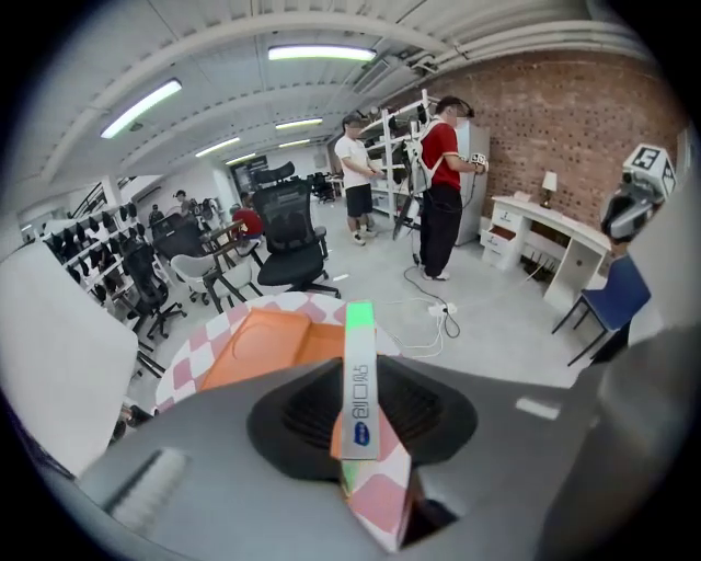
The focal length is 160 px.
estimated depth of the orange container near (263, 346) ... 0.8 feet
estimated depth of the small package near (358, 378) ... 0.3 feet
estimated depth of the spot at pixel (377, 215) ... 11.2 feet
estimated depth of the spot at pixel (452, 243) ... 4.1 feet
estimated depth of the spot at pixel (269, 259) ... 4.3 feet
